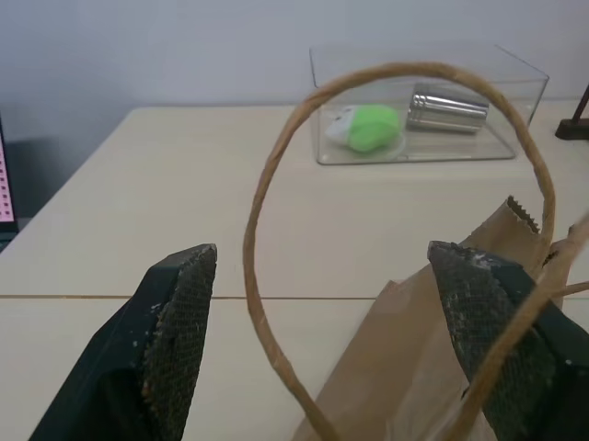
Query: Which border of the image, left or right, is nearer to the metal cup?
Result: right
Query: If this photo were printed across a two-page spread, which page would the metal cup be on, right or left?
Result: right
